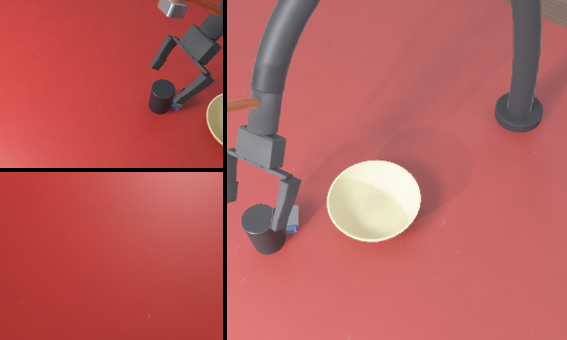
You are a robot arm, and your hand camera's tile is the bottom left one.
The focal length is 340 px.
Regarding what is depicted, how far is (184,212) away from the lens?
0.323m

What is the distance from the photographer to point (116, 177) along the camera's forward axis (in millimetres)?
348

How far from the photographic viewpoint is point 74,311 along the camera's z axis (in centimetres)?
30.7

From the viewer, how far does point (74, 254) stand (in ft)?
1.069

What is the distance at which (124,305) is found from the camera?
301mm
